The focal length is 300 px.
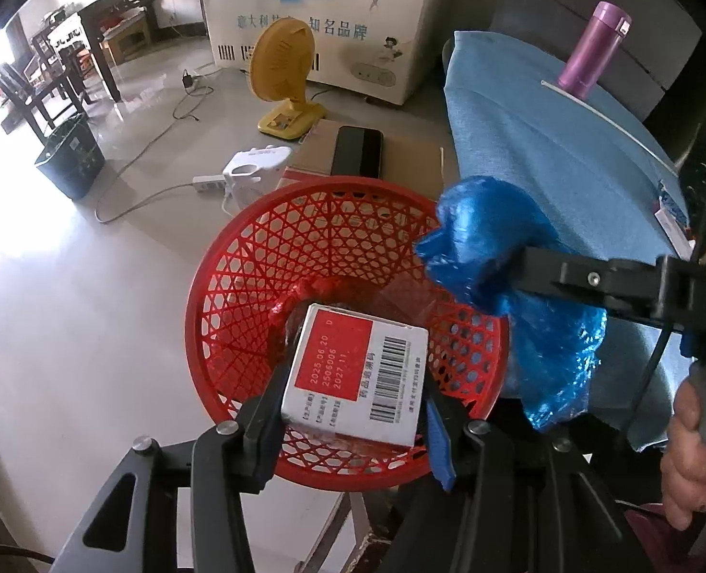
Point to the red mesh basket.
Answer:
[236, 265]

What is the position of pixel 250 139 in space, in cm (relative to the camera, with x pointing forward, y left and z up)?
(96.4, 38.5, 55.9)

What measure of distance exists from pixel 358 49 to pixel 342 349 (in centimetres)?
119.8

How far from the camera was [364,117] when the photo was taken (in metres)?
1.053

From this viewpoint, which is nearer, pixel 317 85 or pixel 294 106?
pixel 294 106

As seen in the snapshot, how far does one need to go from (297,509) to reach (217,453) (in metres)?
0.681

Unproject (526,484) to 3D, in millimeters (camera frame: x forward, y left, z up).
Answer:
(60, -51, -57)

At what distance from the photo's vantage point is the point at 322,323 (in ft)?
0.341

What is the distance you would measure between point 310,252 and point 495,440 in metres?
0.228

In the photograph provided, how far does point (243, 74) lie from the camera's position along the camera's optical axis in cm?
116.4

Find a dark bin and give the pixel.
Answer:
[70,159]

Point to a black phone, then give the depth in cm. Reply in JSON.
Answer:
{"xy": [358, 145], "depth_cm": 39.8}

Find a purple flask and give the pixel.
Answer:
(595,49)

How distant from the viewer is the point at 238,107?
3.427ft

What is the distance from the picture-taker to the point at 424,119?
109.0 centimetres

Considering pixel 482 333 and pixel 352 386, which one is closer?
pixel 352 386

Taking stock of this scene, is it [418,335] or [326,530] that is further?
[326,530]

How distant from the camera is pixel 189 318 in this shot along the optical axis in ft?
0.577

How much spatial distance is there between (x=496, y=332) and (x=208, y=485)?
204mm

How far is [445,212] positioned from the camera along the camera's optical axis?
0.117 metres

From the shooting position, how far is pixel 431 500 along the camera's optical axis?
200 millimetres

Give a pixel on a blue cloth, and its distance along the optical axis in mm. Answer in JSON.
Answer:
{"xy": [543, 135], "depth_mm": 212}

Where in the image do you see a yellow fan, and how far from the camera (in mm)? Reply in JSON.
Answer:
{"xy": [284, 78], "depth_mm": 790}
